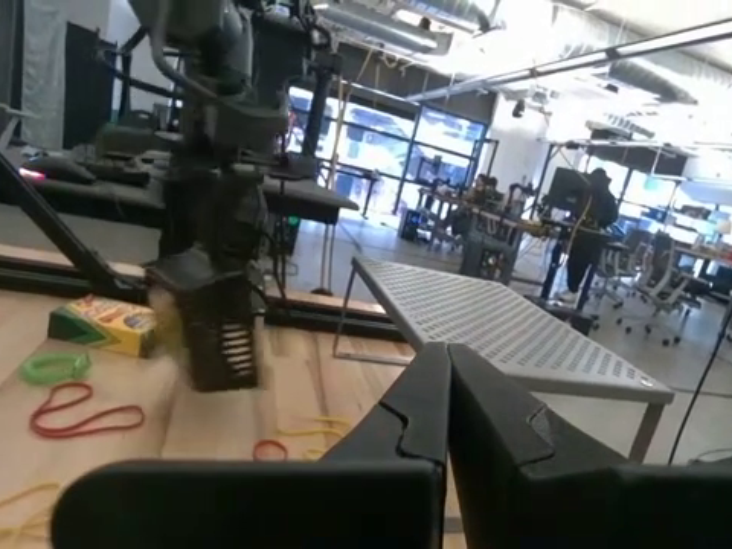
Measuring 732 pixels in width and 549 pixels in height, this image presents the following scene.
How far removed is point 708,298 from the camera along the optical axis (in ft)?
15.745

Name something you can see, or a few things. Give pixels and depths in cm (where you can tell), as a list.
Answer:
- black mesh bin (221, 339)
- table (151, 443): 40.8 cm

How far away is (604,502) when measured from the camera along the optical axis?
39 mm

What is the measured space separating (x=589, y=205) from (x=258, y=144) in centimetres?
437.3

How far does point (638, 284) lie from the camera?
15.718 ft

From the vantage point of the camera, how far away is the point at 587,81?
5.056 m

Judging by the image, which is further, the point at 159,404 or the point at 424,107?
the point at 424,107

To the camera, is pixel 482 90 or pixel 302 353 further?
pixel 482 90

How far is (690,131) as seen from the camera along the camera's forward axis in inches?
194.98

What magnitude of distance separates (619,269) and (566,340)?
5.045m

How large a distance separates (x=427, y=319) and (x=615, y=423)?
281.3 centimetres

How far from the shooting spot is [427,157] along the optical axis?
531.5 centimetres

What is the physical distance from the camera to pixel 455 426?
0.086 metres

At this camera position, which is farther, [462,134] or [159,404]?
[462,134]

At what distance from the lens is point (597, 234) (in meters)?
4.285

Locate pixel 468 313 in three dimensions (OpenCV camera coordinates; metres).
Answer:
(0.104, 0.039, 0.489)

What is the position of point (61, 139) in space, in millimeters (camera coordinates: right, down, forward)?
(-2356, -1052, 4047)

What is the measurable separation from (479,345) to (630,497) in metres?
0.372
